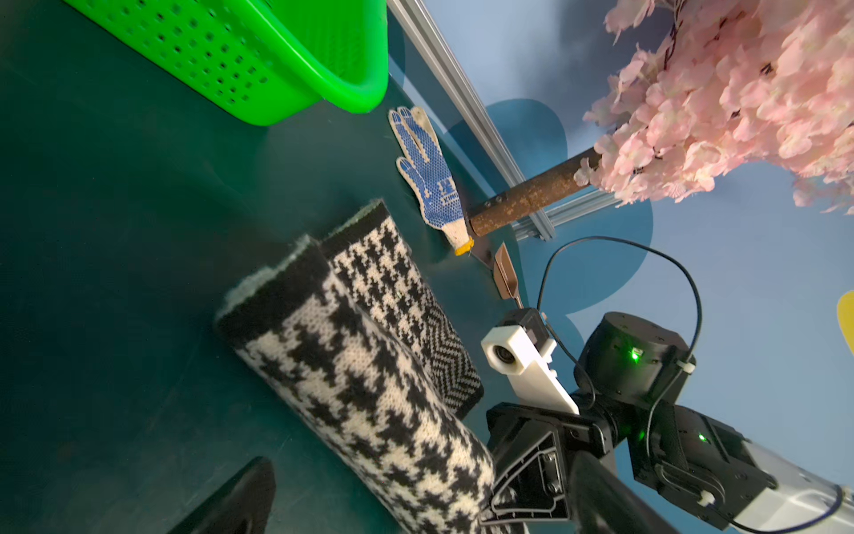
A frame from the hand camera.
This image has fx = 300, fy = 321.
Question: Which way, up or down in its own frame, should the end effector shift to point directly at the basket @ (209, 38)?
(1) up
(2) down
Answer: 1

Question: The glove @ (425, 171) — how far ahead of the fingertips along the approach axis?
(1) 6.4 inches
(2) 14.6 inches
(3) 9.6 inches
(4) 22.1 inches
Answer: 2

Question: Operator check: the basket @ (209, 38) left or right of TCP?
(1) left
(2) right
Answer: 1

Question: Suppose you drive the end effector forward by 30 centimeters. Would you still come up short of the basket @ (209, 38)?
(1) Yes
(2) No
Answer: 2

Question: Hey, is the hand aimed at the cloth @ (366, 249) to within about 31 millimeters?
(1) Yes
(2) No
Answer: 2

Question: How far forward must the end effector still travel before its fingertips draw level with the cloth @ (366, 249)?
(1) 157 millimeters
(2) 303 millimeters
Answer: 1

